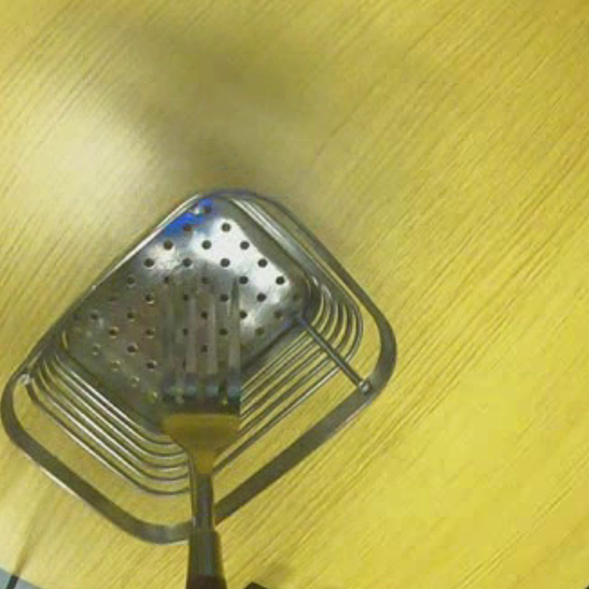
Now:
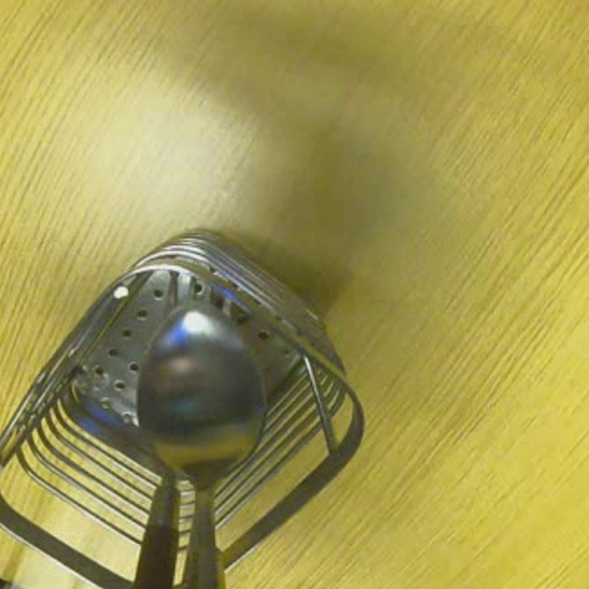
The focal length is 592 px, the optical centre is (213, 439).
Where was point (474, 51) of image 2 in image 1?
[479, 75]
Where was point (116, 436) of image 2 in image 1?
[98, 384]
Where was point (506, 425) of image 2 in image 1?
[461, 408]
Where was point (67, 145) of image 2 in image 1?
[98, 98]
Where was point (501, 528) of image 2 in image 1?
[446, 508]
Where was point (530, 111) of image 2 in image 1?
[518, 132]
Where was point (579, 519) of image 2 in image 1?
[516, 505]
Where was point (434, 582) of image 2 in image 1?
[379, 560]
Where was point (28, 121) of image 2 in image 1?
[64, 71]
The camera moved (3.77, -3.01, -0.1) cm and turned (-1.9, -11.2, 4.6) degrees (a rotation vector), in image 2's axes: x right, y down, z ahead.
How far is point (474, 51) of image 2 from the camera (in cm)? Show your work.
Match in image 1: (479, 75)
Lens distortion: too large to triangulate
Depth by eye ≈ 16.8 cm
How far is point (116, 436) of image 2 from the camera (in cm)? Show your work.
Match in image 1: (98, 384)
Lens distortion: too large to triangulate
Depth by eye ≈ 24.2 cm
